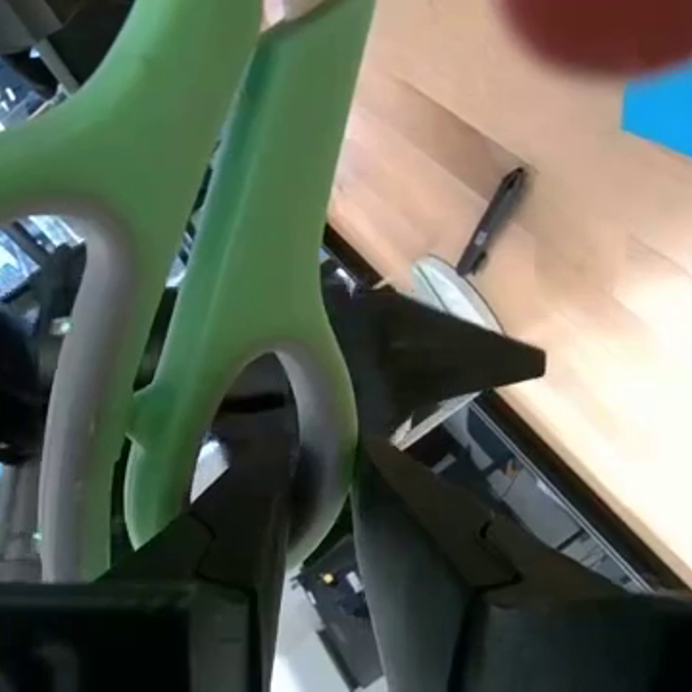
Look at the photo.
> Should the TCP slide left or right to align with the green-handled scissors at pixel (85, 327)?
left
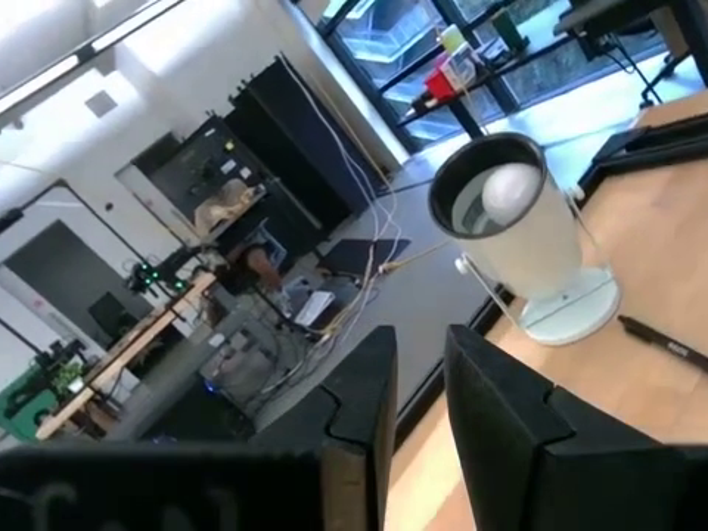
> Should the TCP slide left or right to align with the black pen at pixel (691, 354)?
right
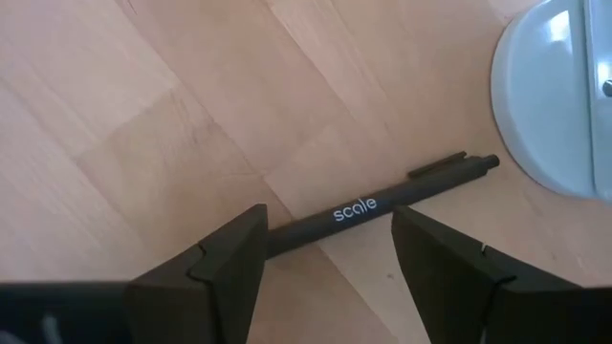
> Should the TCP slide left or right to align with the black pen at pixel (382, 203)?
right
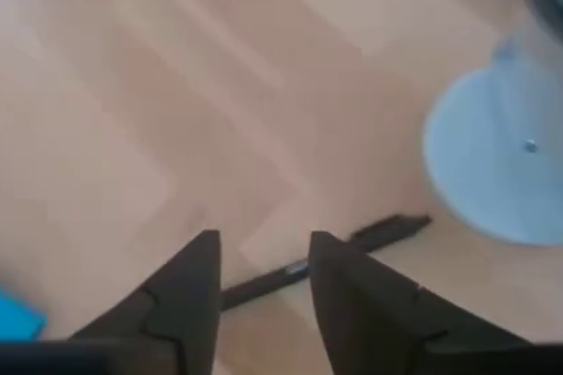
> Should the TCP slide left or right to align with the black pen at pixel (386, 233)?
right
